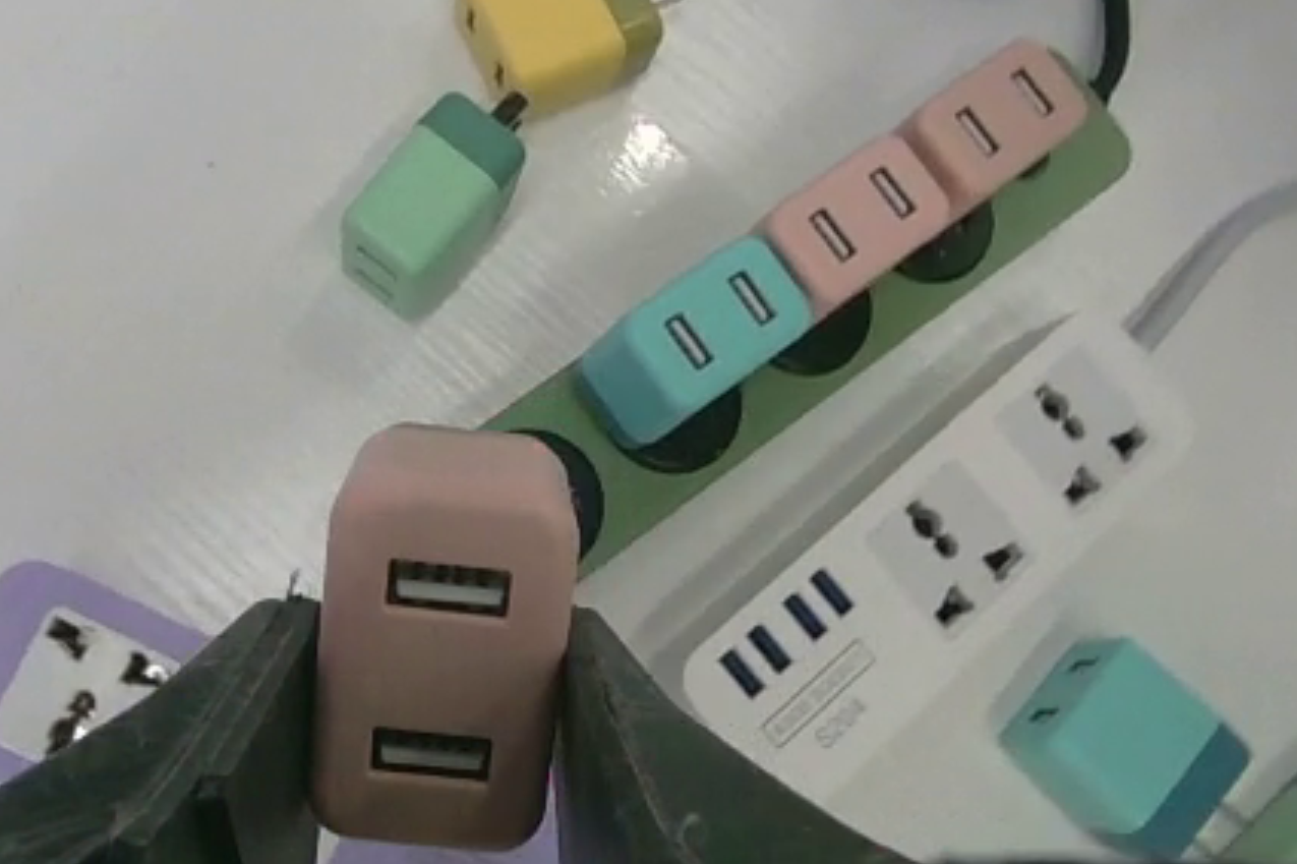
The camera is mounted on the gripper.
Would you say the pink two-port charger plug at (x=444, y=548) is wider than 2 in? No.
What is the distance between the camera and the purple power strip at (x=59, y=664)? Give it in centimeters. Roughly 27.1 cm.
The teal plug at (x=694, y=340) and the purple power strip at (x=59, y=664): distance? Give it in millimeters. Close to 159 mm.
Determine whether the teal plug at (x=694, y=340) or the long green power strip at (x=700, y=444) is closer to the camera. The teal plug, I think.
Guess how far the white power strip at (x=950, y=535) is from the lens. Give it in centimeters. 30.3 cm, roughly.
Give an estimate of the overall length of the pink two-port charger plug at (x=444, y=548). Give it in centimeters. Estimated 4.4 cm.
